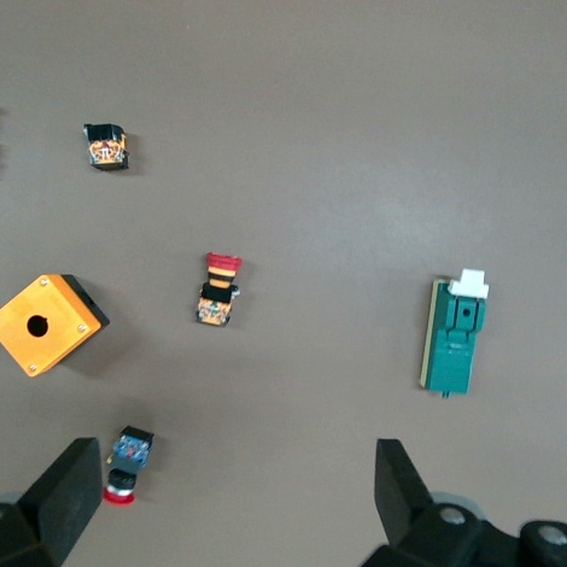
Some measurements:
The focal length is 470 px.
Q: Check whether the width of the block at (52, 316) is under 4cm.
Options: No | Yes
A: No
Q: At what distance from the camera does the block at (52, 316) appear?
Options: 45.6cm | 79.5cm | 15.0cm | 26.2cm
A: 45.6cm
